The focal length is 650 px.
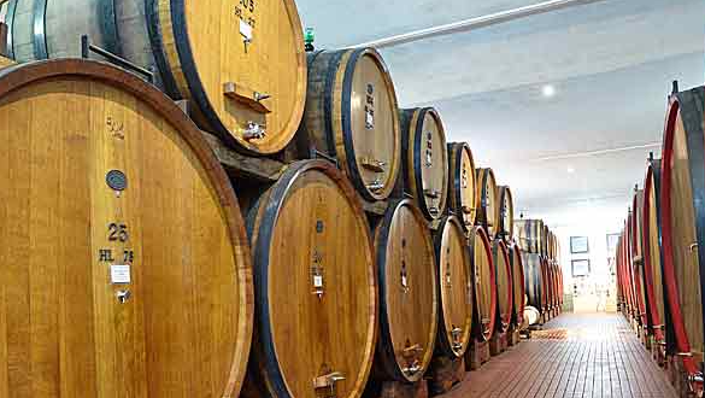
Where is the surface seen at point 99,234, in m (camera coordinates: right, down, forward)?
(-0.72, 0.10, 1.82)

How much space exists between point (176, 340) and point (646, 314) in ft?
18.9

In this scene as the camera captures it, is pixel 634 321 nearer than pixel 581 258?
Yes

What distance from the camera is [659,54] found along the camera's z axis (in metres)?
8.34

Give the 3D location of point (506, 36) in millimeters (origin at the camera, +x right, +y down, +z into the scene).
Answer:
(1786, -1878, 7685)

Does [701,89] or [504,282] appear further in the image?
[504,282]

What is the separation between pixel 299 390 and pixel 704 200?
1.90 m

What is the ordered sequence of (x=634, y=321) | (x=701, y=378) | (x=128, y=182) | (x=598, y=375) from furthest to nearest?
(x=634, y=321) → (x=598, y=375) → (x=701, y=378) → (x=128, y=182)

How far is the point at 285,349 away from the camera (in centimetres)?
278

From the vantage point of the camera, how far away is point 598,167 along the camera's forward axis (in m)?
16.7

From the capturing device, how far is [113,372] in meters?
1.82

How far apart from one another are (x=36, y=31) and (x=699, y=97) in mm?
2981

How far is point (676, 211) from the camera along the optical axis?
3746 mm

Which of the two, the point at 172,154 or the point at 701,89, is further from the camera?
the point at 701,89

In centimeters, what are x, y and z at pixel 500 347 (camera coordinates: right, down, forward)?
(192, 195, 842)

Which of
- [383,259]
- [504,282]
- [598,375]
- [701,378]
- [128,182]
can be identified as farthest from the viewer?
[504,282]

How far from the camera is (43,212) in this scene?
1.66 m

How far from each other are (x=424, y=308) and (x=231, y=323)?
2.60 meters

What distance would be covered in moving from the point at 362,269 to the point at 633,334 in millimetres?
8659

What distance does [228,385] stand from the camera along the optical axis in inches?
88.5

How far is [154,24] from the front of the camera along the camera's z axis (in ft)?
7.80

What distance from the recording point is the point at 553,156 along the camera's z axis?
15.0m

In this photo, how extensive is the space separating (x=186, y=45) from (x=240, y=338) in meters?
1.09
